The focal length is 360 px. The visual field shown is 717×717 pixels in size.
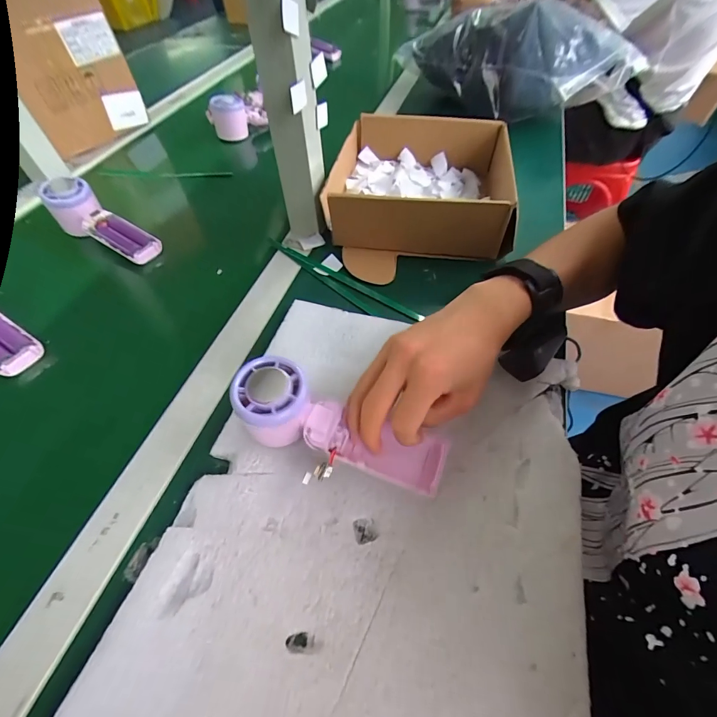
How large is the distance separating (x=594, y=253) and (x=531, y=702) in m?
0.322

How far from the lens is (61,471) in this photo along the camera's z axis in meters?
0.501

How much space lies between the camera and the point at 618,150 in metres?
1.122

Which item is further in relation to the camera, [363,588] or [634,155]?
[634,155]

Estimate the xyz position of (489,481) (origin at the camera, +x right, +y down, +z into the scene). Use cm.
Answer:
(9.9, 9.3, 27.2)

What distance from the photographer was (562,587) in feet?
0.755

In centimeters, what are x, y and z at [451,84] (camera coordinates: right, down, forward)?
(17.6, -51.8, 67.7)

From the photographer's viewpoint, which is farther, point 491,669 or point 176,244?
point 176,244

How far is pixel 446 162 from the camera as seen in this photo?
51.7 cm

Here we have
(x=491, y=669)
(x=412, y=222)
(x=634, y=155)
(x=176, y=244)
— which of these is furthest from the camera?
(x=634, y=155)

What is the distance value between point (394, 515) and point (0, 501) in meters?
0.532

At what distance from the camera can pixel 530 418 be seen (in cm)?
30.1

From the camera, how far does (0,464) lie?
463 millimetres

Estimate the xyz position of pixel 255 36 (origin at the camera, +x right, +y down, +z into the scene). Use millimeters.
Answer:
(-89, -277, 307)

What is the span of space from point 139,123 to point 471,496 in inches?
32.41

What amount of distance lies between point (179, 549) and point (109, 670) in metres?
0.068

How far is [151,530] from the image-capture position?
26.9 centimetres

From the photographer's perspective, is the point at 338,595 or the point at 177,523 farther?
the point at 177,523

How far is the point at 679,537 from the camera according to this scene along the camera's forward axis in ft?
0.669

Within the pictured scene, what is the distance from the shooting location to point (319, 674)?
0.695ft

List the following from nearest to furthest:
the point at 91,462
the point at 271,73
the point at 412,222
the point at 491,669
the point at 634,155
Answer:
the point at 491,669, the point at 271,73, the point at 412,222, the point at 91,462, the point at 634,155

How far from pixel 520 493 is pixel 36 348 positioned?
472mm

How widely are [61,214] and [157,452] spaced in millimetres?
369
